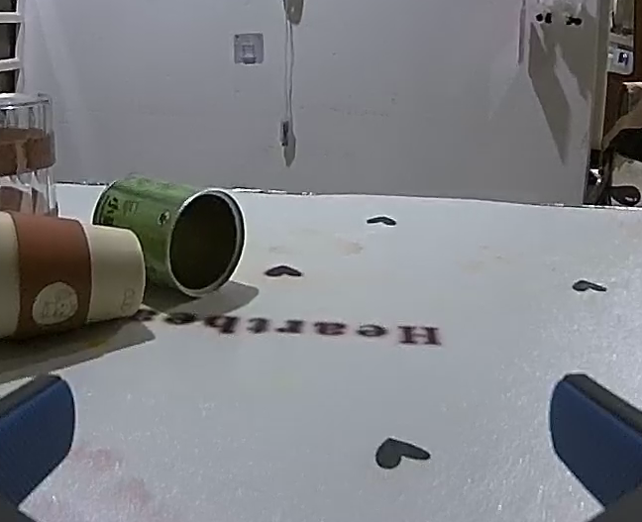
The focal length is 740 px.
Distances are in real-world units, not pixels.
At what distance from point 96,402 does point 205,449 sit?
69 millimetres

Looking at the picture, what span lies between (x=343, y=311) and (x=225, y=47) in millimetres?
959

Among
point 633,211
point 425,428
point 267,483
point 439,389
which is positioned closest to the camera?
point 267,483

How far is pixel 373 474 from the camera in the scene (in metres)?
0.31

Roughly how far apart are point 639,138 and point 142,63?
95.2cm

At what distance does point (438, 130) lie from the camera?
1.33m

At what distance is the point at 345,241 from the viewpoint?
24.80 inches

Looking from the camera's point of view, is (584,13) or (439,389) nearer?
(439,389)

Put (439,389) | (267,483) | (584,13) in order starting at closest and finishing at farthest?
(267,483) → (439,389) → (584,13)

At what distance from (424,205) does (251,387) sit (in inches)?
16.09

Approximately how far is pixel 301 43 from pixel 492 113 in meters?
0.38

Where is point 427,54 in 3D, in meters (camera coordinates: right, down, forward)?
(0.194, -0.371, 1.292)

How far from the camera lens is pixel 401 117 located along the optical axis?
1.33 m

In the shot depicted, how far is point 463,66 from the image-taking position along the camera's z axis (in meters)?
1.29

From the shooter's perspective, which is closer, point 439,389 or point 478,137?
point 439,389

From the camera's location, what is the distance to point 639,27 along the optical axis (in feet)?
10.26

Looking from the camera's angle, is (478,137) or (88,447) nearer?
(88,447)

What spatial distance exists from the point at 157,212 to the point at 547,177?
1.02 meters

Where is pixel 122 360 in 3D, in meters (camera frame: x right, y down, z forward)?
(-0.111, 0.057, 0.403)

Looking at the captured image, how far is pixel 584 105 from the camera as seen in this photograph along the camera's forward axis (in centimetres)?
129.3

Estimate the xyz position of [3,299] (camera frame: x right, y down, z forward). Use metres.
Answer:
(-0.172, 0.023, 0.376)

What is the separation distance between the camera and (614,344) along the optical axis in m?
0.44

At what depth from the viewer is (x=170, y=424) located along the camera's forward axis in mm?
342
